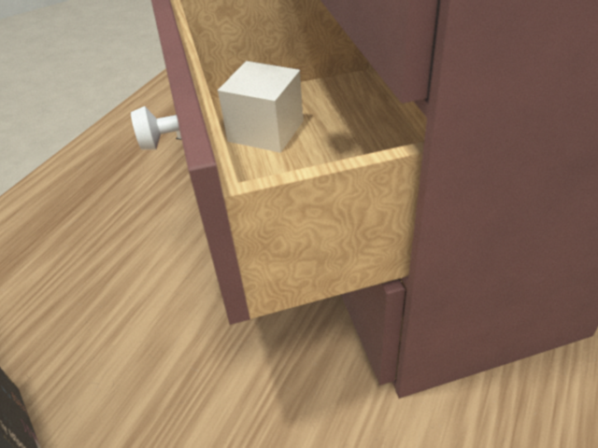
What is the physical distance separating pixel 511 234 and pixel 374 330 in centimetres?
12.4

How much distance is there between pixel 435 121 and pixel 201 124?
0.106 meters

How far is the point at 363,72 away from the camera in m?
0.497

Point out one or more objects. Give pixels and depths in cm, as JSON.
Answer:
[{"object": "block", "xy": [262, 105], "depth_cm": 39.3}]

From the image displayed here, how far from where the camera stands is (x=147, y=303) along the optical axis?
0.490 meters

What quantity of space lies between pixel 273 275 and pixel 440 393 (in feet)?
0.641

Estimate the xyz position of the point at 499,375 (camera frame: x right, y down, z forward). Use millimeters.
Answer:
(155, 118, 414)

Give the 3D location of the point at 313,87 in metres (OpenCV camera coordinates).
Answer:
(0.013, -0.122, 0.483)

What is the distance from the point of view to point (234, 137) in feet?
1.394

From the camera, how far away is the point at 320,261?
0.967 ft

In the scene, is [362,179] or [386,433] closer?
[362,179]

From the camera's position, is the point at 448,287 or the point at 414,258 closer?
the point at 414,258

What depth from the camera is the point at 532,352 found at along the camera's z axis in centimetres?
41.9

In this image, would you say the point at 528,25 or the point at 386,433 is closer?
the point at 528,25

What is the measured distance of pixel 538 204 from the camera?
294 mm

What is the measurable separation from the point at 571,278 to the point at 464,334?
0.081m

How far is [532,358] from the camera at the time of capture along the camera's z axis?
42.2cm

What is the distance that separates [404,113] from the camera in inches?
17.42
